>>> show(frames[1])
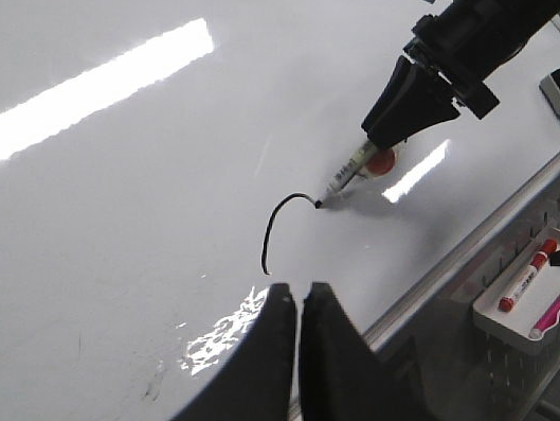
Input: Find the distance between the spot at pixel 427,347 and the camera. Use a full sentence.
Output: From the viewpoint of this photo, the spot at pixel 427,347 is 57.6cm away.
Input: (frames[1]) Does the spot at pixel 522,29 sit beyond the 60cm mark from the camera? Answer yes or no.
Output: No.
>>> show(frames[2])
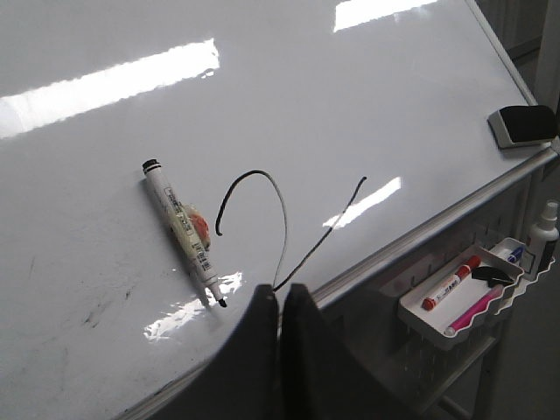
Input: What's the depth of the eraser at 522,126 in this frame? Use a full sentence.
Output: The depth of the eraser at 522,126 is 61.2cm.
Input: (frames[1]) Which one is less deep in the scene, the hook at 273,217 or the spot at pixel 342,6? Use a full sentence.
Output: When the hook at 273,217 and the spot at pixel 342,6 are compared by distance to the camera, the closer is the hook at 273,217.
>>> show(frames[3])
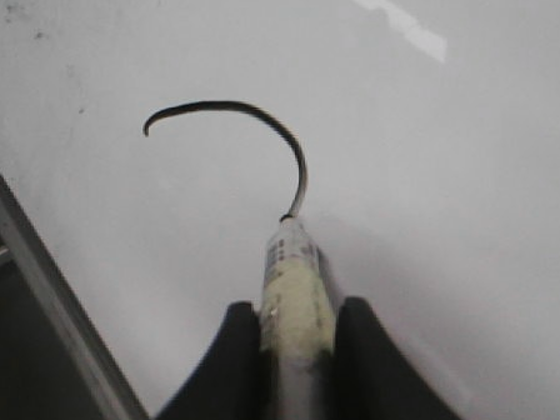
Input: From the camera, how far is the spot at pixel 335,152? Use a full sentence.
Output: The spot at pixel 335,152 sits 17.6cm from the camera.
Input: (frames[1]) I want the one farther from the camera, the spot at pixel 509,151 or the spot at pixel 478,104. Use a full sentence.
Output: Of the spot at pixel 509,151 and the spot at pixel 478,104, the more distant from the viewpoint is the spot at pixel 509,151.
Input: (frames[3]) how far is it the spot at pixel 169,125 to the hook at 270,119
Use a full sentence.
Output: The spot at pixel 169,125 and the hook at 270,119 sit about 4.5cm from each other.
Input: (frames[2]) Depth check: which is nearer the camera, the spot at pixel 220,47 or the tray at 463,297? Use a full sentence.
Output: Comparing the spot at pixel 220,47 and the tray at 463,297, the smaller distance from the camera belongs to the spot at pixel 220,47.
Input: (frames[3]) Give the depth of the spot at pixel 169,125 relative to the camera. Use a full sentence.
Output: The distance from the camera to the spot at pixel 169,125 is 21.8cm.
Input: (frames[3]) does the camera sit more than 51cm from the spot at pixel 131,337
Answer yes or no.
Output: No.
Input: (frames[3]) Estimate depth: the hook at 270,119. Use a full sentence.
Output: The image puts the hook at 270,119 at a depth of 19.2cm.
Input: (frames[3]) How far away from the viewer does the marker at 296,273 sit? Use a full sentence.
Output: The image puts the marker at 296,273 at a depth of 12.1cm.
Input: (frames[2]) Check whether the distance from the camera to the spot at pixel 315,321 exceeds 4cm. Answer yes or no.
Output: Yes.
